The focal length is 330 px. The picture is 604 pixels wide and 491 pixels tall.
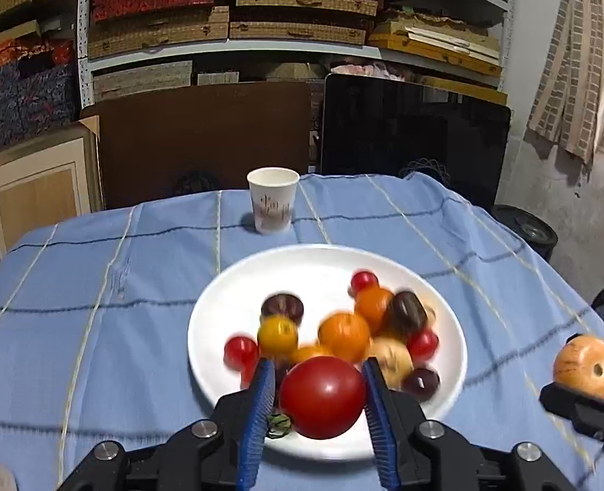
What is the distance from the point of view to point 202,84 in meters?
1.120

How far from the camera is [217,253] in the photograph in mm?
434

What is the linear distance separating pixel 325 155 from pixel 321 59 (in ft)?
1.421

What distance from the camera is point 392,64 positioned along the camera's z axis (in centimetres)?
128.6

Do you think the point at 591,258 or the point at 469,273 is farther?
the point at 591,258

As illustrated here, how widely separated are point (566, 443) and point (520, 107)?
1.721 metres

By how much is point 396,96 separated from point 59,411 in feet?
4.481

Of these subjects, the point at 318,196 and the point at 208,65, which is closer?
the point at 318,196

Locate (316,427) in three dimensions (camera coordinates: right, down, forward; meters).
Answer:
(0.004, 0.060, 0.097)

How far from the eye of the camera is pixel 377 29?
3.889 feet

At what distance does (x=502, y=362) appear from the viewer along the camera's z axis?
0.913 feet

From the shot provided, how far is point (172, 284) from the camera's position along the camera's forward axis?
37.5cm

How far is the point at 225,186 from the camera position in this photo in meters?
1.255

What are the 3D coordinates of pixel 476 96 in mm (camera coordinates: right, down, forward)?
(813, -741, 1301)

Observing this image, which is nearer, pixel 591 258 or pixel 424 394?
pixel 424 394

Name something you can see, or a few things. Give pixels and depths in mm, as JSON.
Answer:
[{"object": "blue checked tablecloth", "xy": [107, 309], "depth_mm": 331}, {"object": "white plate", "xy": [214, 304], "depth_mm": 309}, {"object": "paper cup", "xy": [273, 199], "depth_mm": 443}, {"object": "red tomato", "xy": [324, 397], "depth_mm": 97}]

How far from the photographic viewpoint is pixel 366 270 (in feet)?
1.172

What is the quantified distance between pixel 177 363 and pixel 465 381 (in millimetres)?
278
